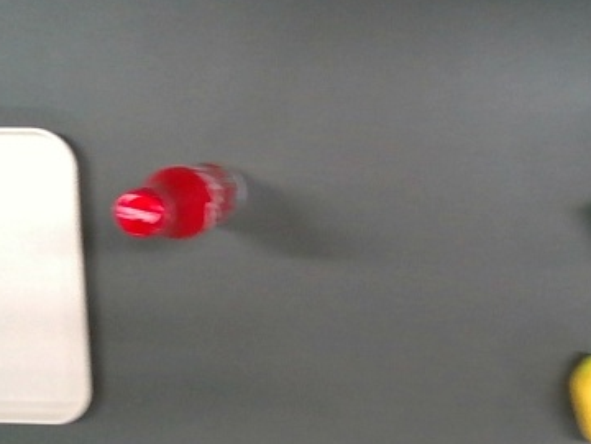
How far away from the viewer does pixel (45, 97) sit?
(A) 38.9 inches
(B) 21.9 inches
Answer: B
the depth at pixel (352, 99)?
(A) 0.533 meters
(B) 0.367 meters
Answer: A
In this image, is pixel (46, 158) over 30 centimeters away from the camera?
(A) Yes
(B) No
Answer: A
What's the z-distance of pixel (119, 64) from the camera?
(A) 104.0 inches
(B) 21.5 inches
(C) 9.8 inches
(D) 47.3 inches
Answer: B
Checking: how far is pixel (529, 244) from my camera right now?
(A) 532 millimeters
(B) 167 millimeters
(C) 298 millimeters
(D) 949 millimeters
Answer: A
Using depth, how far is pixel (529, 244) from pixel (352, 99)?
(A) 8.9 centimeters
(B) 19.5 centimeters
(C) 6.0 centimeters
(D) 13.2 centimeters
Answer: B
